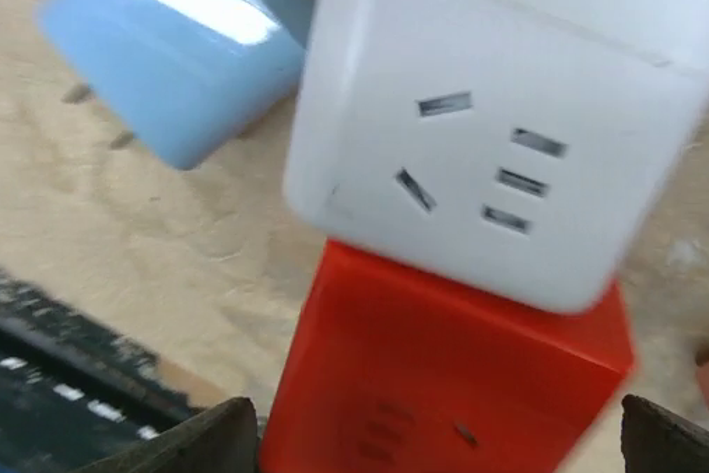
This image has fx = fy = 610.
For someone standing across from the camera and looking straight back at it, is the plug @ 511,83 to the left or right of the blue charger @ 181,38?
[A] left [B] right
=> [A]
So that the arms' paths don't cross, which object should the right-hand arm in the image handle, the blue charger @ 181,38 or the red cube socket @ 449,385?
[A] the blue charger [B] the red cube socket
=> [B]
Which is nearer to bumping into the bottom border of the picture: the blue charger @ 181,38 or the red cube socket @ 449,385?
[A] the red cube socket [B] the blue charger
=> [A]
